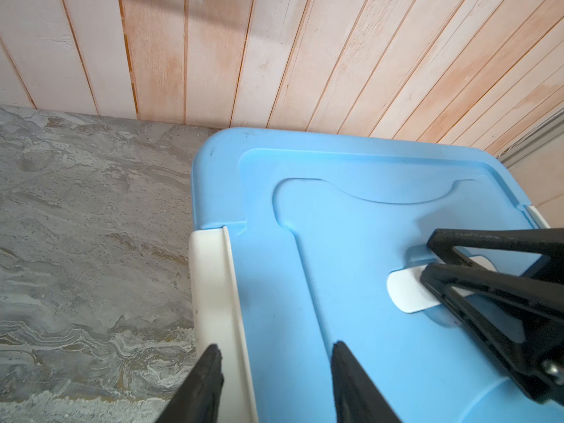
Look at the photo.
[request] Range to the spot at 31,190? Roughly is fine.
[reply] 0.27 m
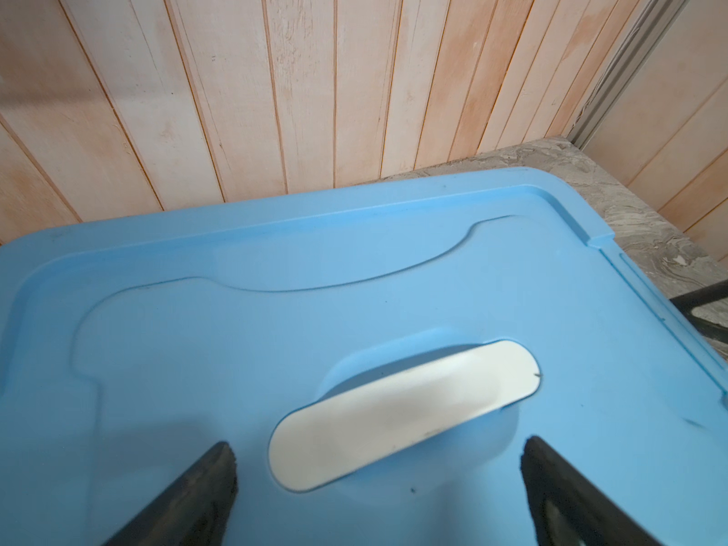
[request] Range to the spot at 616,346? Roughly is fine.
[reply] 0.14 m
